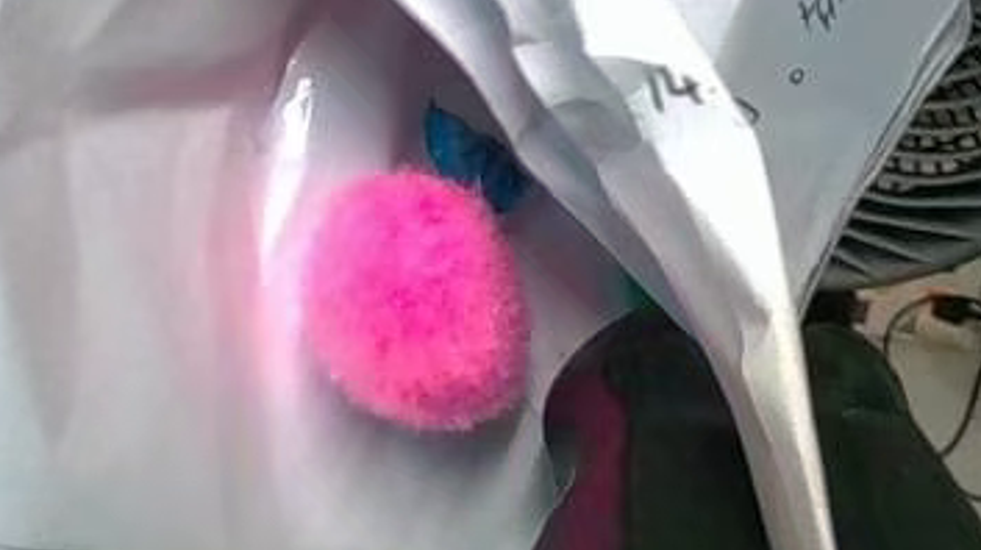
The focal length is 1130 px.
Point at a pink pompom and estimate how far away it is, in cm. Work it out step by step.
Position in the image: (415, 298)
Edge pixels: (412, 170), (412, 429)
Span in pixels = 429 − 170 = 259 px
Real span ≈ 2.3 cm
Distance = focal length × real span / span in pixels = 1130 × 2.3 / 259 = 10.0 cm
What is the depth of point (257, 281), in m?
0.110
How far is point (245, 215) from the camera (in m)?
0.112
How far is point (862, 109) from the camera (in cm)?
11.4
